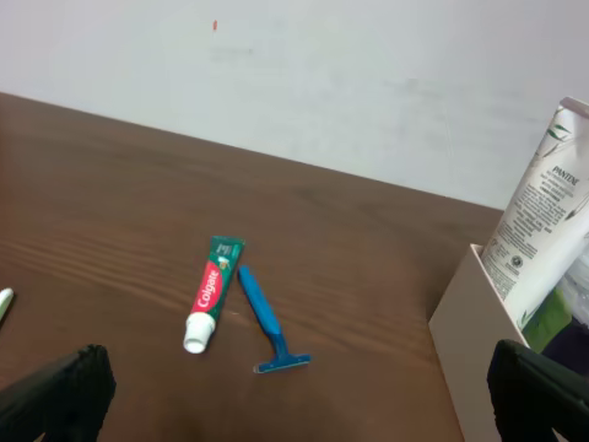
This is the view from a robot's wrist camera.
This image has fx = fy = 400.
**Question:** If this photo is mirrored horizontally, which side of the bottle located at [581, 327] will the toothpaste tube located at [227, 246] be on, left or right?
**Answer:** right

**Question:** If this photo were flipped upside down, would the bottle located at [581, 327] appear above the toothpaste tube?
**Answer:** yes

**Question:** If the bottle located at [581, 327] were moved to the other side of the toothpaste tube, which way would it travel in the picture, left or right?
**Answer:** left

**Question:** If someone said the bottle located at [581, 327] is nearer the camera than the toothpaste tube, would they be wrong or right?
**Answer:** right

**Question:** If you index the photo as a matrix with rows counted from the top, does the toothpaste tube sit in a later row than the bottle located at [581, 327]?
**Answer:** no

